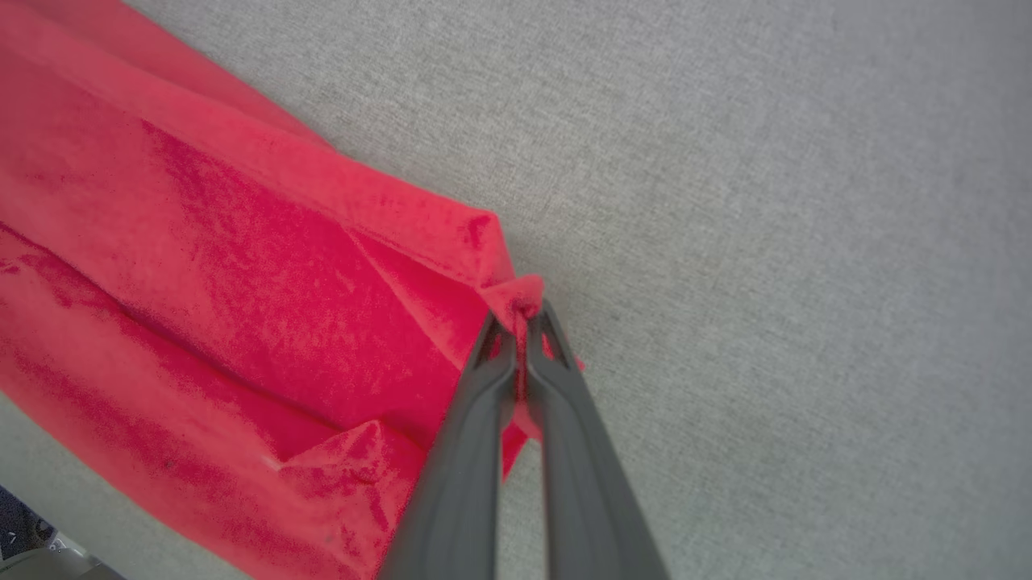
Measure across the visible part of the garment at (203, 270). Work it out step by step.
Real size ≈ 17.1 cm
Edges: (92, 467), (290, 116)
Size in pixels = √((290 − 92)² + (467 − 116)²) = 403 px
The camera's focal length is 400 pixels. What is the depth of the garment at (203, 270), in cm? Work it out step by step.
Depth = focal length × real size / size in pixels = 400 × 17.1 / 403 = 17.0 cm
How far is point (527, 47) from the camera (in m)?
0.171
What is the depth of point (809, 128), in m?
0.169
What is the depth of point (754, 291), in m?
0.162
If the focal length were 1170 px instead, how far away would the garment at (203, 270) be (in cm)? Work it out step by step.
Depth = focal length × real size / size in pixels = 1170 × 17.1 / 403 = 49.6 cm
